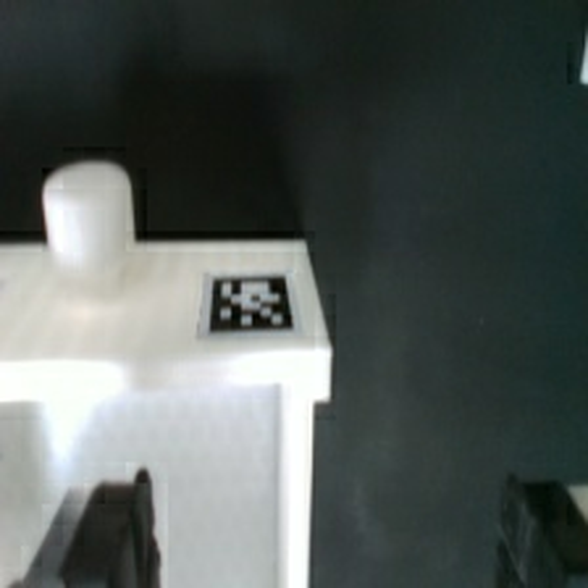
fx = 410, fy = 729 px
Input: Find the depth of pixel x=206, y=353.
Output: In camera coordinates, pixel x=206, y=353 has a depth of 9.2 cm.
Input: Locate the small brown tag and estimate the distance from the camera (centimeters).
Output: I can't answer that: there isn't a small brown tag in the photo.
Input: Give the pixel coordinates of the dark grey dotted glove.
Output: I'd need a view that shows the dark grey dotted glove, and this one doesn't.
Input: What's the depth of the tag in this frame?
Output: From the lens, the tag is about 10.5 cm away.
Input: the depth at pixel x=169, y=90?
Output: The range from the camera to pixel x=169, y=90 is 11.8 cm.
